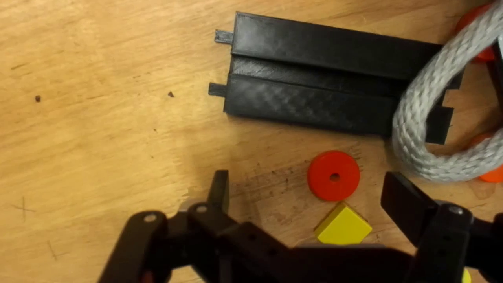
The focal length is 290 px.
- Test: the red disc at (334, 169) width greater than 6.8 centimeters? Reply YES or NO.
- NO
- Distance of the red disc at (334, 169) from the lens?
- The camera sees the red disc at (334, 169) at a depth of 20.1 centimeters.
- How far off is the red disc at (334, 169) from the small yellow block at (343, 229)?
- The segment joining the small yellow block at (343, 229) and the red disc at (334, 169) has a length of 4.6 centimeters.
- How far does the camera sit from the small yellow block at (343, 229)?
- The photo places the small yellow block at (343, 229) at a depth of 20.9 centimeters.
